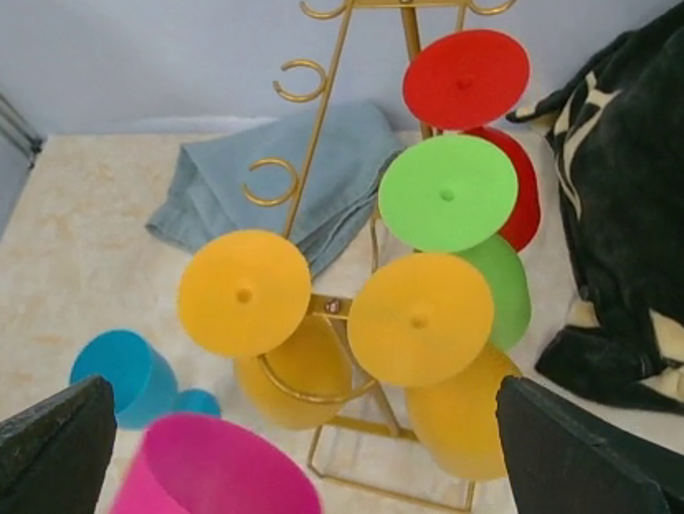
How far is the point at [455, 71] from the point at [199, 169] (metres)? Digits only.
0.496

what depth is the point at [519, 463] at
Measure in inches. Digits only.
5.2

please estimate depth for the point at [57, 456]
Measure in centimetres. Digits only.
11.1

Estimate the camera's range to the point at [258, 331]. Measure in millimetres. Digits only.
339

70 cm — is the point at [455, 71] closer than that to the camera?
yes

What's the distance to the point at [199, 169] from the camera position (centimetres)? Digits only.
82.8

